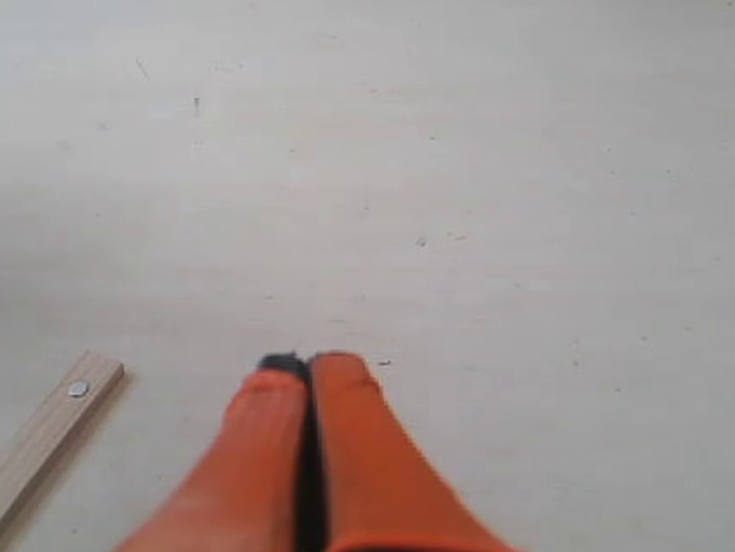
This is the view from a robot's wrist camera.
- farther object (point x=140, y=93 | point x=545, y=507): point x=140, y=93
- point x=283, y=259 z distance from camera: 404 mm
- farther of point x=236, y=194 and point x=248, y=102: point x=248, y=102
- point x=4, y=379 distance from lens: 348 mm
- point x=231, y=212 camera depth: 431 mm
